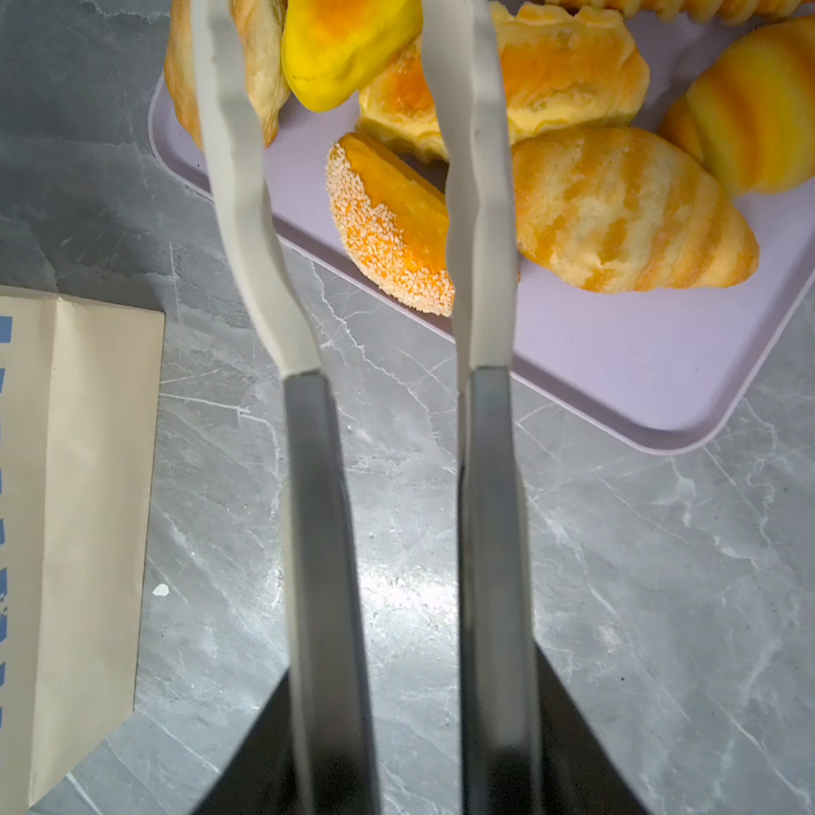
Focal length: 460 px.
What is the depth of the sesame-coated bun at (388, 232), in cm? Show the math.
True size ≈ 5.0 cm
Edges: (359, 267), (429, 185)
Size in the image = √((429 - 359)² + (267 - 185)²) = 108 px
Distance from the camera = focal length × true size / size in the image = 460 × 5.0 / 108 = 21.3 cm
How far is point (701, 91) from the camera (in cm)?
22.1
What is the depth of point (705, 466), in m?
0.26
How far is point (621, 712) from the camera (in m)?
0.28
